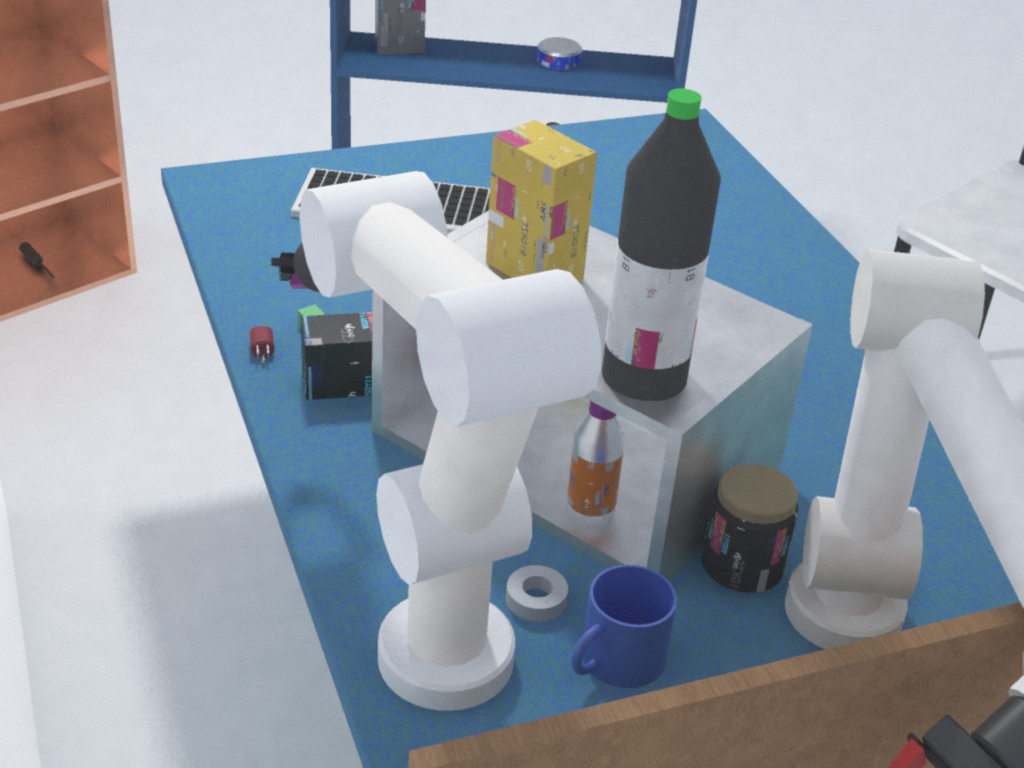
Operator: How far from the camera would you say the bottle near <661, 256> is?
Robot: 1.36 metres.
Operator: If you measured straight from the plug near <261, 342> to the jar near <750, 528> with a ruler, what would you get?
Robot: 0.68 metres.
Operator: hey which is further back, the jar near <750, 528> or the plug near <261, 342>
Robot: The plug.
